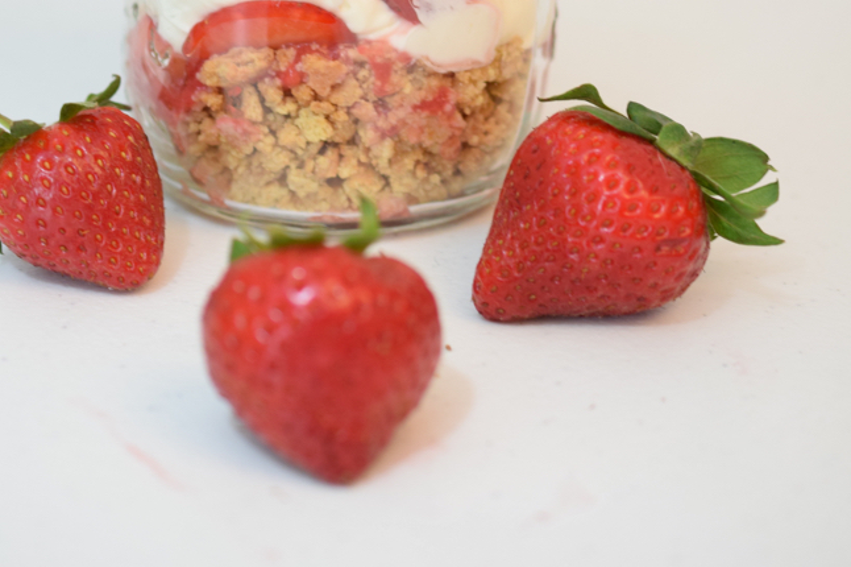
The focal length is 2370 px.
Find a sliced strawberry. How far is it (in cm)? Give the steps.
Position in the image: (262, 29)
Edges: (186, 40), (341, 20)
Size in the image = sqrt((341 - 186)^2 + (40 - 20)^2) = 156 px
True size: about 2.7 cm
Distance from the camera = focal length * true size / size in the image = 2370 * 2.7 / 156 = 41.0 cm
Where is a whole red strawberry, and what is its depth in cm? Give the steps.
Position in the image: (613, 212)
Edges: (477, 269), (767, 156)
Size in the image = sqrt((767 - 477)^2 + (269 - 156)^2) = 311 px
True size: about 5.2 cm
Distance from the camera = focal length * true size / size in the image = 2370 * 5.2 / 311 = 39.6 cm
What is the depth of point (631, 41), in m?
0.53
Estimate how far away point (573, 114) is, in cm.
40.5
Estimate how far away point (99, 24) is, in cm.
53.0
